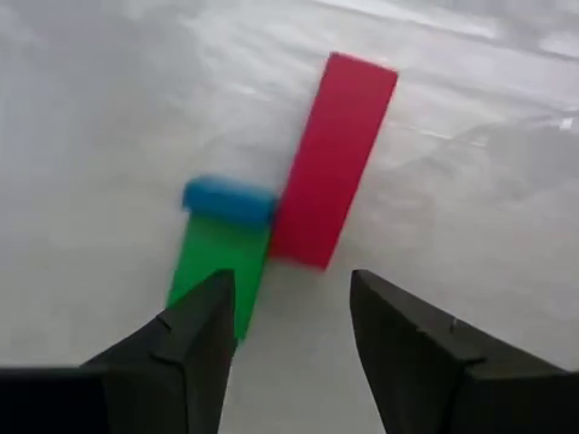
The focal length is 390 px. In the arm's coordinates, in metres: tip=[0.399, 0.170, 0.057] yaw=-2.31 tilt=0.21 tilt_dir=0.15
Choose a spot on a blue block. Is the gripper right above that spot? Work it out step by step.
Blue block: at (227, 198)
Going straight down, the gripper lands at: (307, 247)
Offset right in the image ≈ -0.027 m
Offset up in the image ≈ 0.019 m
Image right, in the arm's axes = (cos(yaw), sin(yaw)) = (cos(-2.31), sin(-2.31)) = (-0.674, -0.739)
Image up, in the arm's axes = (-sin(yaw), cos(yaw)) = (0.739, -0.674)
Move = offset right × image right + offset up × image up = -0.027 × (-0.674, -0.739) + 0.019 × (0.739, -0.674) = (0.032, 0.007) m
New position = tip + move = (0.399, 0.170) + (0.032, 0.007) = (0.431, 0.177) m
Length of the move = √(0.032² + 0.007²) = 0.033 m
Lined up (within 0.02 m)? 0.033 ≥ 0.02, so no
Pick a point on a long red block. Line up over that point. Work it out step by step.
Long red block: at (338, 157)
Going straight down, the gripper lands at: (307, 247)
Offset right in the image ≈ 0.009 m
Offset up in the image ≈ 0.033 m
Image right, in the arm's axes = (cos(yaw), sin(yaw)) = (cos(-2.31), sin(-2.31)) = (-0.674, -0.739)
Image up, in the arm's axes = (-sin(yaw), cos(yaw)) = (0.739, -0.674)
Move = offset right × image right + offset up × image up = 0.009 × (-0.674, -0.739) + 0.033 × (0.739, -0.674) = (0.018, -0.029) m
New position = tip + move = (0.399, 0.170) + (0.018, -0.029) = (0.417, 0.141) m
Length of the move = √(0.018² + (-0.029)²) = 0.034 m
Lined up already (within 0.02 m)? 0.034 ≥ 0.02, so no
